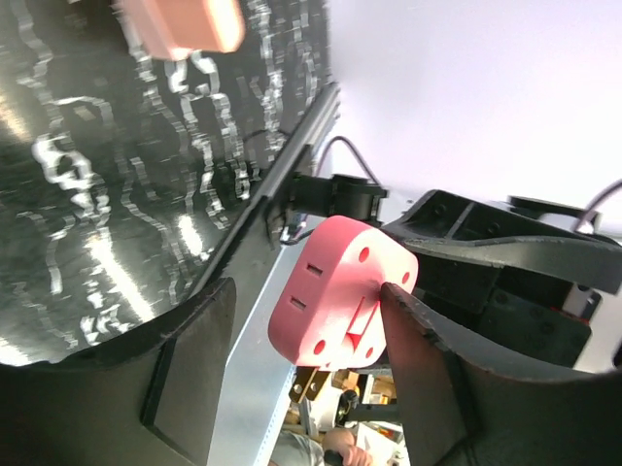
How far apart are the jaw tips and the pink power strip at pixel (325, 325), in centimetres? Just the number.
1.8
